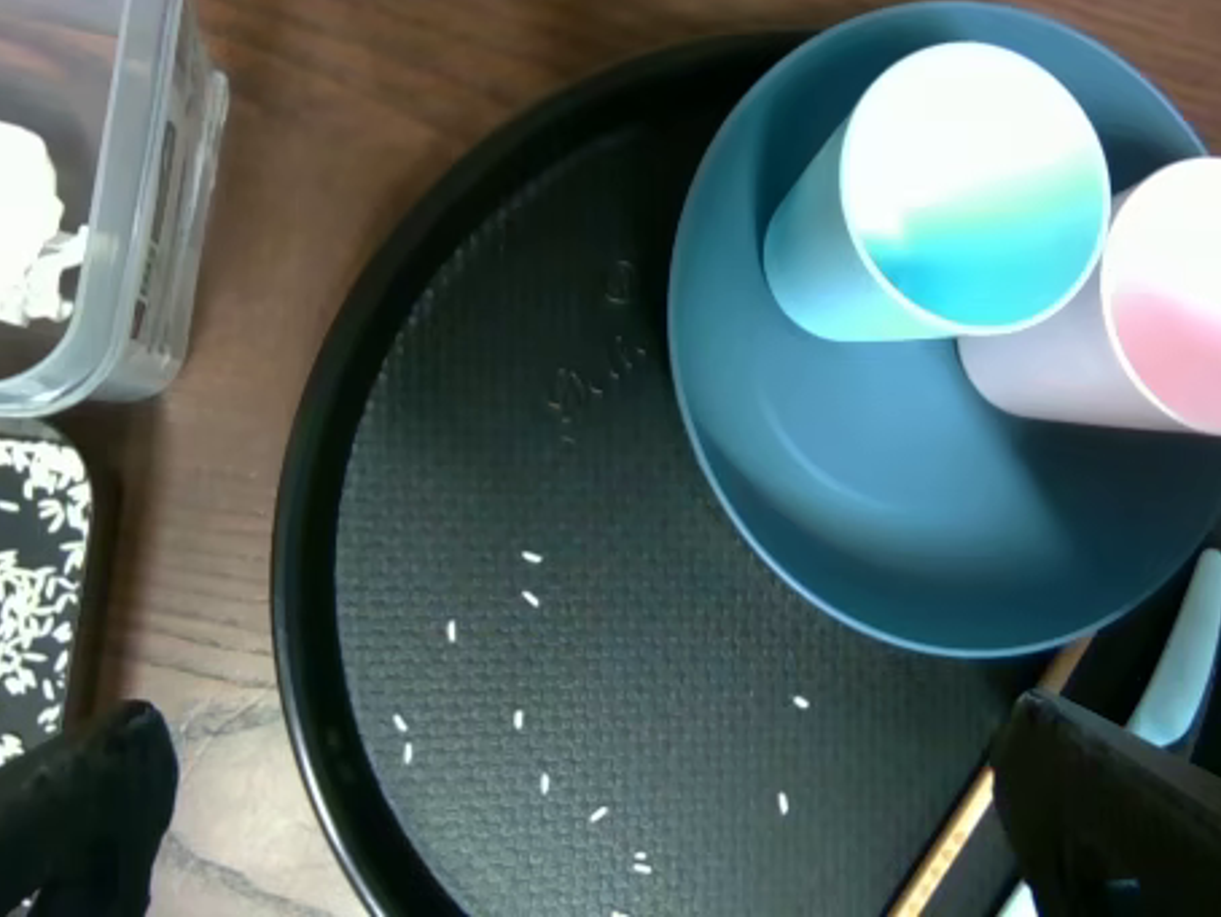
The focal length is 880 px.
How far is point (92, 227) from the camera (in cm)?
18.6
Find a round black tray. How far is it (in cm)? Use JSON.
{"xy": [488, 445], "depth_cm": 28.4}
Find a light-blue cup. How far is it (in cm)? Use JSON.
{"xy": [937, 232], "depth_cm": 26.3}
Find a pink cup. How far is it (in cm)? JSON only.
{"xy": [1187, 348], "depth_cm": 23.5}
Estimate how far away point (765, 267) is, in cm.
29.7
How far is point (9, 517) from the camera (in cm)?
25.5
